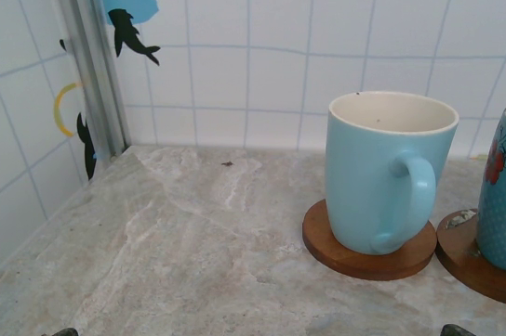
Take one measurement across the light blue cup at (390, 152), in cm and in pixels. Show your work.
Real size ≈ 12.2 cm
Endpoints: (382, 255), (395, 92)
Size in the image = √((395 - 382)² + (255 - 92)²) = 164 px
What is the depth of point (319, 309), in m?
0.253
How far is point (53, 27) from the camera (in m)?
0.406
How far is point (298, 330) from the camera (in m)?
0.239
